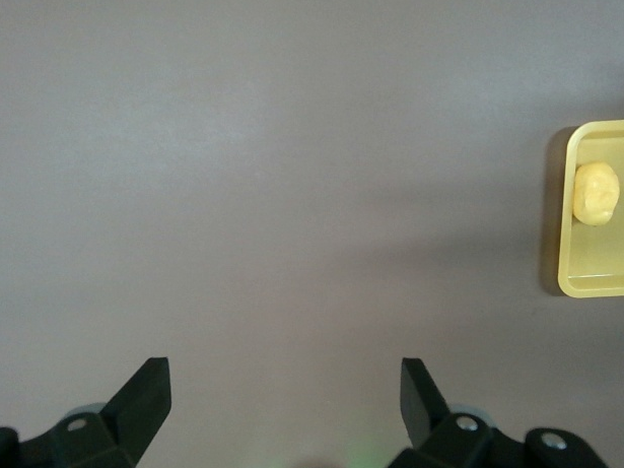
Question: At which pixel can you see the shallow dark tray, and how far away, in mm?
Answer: no shallow dark tray in this image

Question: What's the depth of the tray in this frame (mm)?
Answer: roughly 614mm

